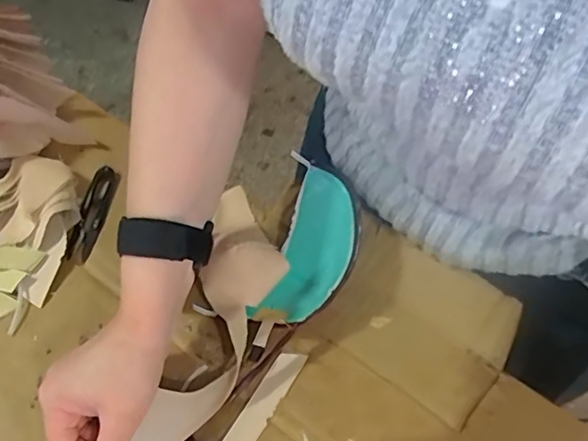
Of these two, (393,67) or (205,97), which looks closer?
(393,67)

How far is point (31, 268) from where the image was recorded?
427mm

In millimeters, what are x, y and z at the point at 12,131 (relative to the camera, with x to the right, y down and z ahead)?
(-260, -84, 489)

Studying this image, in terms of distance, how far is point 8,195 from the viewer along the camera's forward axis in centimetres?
45.3

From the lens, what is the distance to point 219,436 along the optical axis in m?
0.37

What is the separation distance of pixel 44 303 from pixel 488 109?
0.35m

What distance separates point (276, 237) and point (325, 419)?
162 mm

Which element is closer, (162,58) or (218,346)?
(162,58)

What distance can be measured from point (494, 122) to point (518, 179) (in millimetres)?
25

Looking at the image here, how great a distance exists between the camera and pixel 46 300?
1.381 feet

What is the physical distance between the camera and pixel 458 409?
1.313 ft

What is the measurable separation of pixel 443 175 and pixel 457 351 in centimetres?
16.1

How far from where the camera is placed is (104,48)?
1814 millimetres

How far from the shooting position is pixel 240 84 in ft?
1.18

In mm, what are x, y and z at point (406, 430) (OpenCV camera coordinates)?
(76, 146, 386)

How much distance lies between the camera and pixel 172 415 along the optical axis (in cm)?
36.0

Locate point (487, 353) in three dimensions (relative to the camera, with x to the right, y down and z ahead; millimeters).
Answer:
(136, 98, 422)

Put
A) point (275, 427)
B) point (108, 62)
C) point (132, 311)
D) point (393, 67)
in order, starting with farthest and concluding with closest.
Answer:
point (108, 62) → point (275, 427) → point (132, 311) → point (393, 67)

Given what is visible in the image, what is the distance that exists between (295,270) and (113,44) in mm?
1645

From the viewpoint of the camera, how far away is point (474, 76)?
0.20 meters

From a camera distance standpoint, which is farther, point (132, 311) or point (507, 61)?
point (132, 311)

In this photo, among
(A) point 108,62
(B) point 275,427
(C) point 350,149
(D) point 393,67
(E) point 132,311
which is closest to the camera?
(D) point 393,67

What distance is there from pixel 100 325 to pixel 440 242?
0.26m
